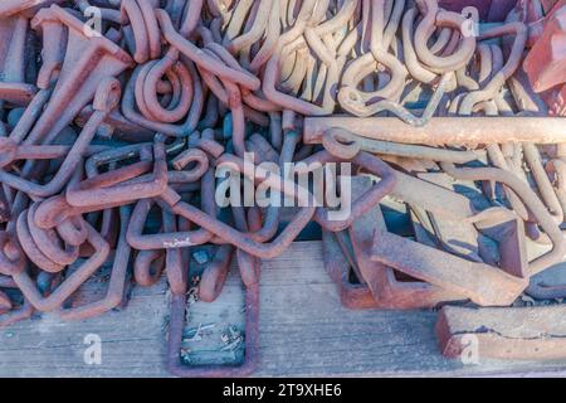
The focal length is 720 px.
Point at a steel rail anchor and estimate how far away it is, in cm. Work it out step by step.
Position in the image: (244, 237)
Edges: (161, 204), (313, 213)
Span in pixels = √((313 - 161)² + (213 - 204)²) = 152 px
Actual span ≈ 18.0 cm
Depth = focal length · actual span / span in pixels = 720 · 18.0 / 152 = 85.3 cm
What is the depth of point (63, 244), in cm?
84.9
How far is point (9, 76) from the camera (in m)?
0.964
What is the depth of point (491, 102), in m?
0.983
